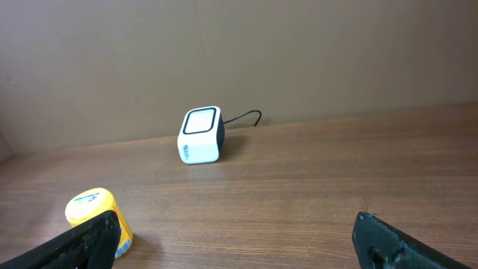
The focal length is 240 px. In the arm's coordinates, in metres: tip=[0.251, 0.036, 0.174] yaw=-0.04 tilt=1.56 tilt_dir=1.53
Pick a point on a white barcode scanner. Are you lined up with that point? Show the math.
White barcode scanner: at (202, 133)
Spot straight below the gripper: below the picture
Gap right in the picture ≈ -0.107 m
Gap up in the picture ≈ 0.399 m
Picture right, in the arm's axes = (cos(yaw), sin(yaw)) = (cos(-0.04), sin(-0.04)) = (0.999, -0.040)
Picture up, in the arm's axes = (-sin(yaw), cos(yaw)) = (0.040, 0.999)
Move = gap right × picture right + gap up × picture up = -0.107 × (0.999, -0.040) + 0.399 × (0.040, 0.999) = (-0.091, 0.403) m
New position = tip + move = (0.251, 0.036) + (-0.091, 0.403) = (0.160, 0.439) m
Length of the move = √((-0.091)² + 0.403²) = 0.413 m
Lined up (within 0.02 m)? 0.413 ≥ 0.02, so no
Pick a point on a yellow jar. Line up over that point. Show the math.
Yellow jar: at (95, 201)
Spot straight below the gripper: below the picture
Gap right in the picture ≈ -0.218 m
Gap up in the picture ≈ 0.181 m
Picture right, in the arm's axes = (cos(yaw), sin(yaw)) = (cos(-0.04), sin(-0.04)) = (0.999, -0.040)
Picture up, in the arm's axes = (-sin(yaw), cos(yaw)) = (0.040, 0.999)
Move = gap right × picture right + gap up × picture up = -0.218 × (0.999, -0.040) + 0.181 × (0.040, 0.999) = (-0.211, 0.190) m
New position = tip + move = (0.251, 0.036) + (-0.211, 0.190) = (0.040, 0.226) m
Length of the move = √((-0.211)² + 0.190²) = 0.284 m
Lined up before moving (within 0.02 m)? 0.284 ≥ 0.02, so no
